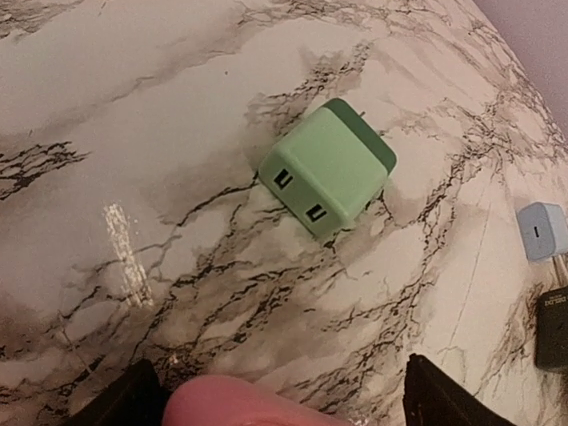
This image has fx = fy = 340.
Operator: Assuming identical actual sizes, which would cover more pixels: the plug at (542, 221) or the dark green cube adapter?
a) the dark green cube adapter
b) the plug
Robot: a) the dark green cube adapter
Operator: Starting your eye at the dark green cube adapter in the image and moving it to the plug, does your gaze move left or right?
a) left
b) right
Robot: b) right
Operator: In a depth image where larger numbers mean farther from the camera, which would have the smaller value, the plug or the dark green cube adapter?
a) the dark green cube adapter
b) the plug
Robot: a) the dark green cube adapter
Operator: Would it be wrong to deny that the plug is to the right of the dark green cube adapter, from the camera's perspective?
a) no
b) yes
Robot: b) yes
